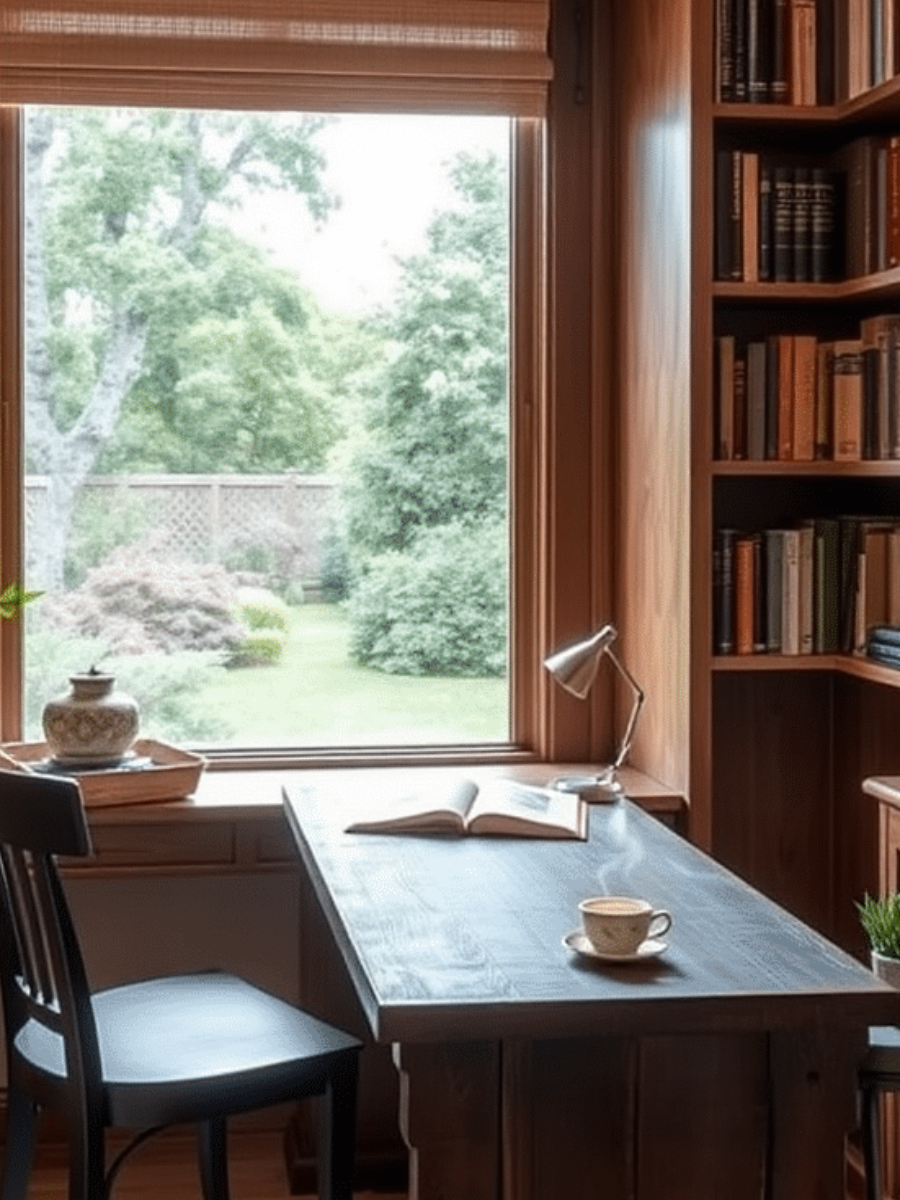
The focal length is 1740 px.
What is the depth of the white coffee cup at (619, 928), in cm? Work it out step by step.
Endpoints: (581, 928), (670, 928)
Real size ≈ 10.6 cm
Size in pixels = 670 - 581 = 89 px
Depth = focal length × real size / size in pixels = 1740 × 10.6 / 89 = 207.2 cm
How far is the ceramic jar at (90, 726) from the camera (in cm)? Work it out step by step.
Endpoints: (91, 671), (91, 770)
Real size ≈ 19.0 cm
Size in pixels = 770 - 671 = 99 px
Depth = focal length × real size / size in pixels = 1740 × 19.0 / 99 = 333.9 cm
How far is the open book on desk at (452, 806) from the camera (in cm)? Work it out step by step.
Endpoints: (346, 824), (587, 829)
Real size ≈ 40.0 cm
Size in pixels = √((587 - 346)² + (829 - 824)²) = 241 px
Depth = focal length × real size / size in pixels = 1740 × 40.0 / 241 = 288.8 cm
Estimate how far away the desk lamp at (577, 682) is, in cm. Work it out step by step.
Endpoints: (596, 630), (607, 803)
Real size ≈ 29.7 cm
Size in pixels = √((607 - 596)² + (803 - 630)²) = 173 px
Depth = focal length × real size / size in pixels = 1740 × 29.7 / 173 = 298.7 cm
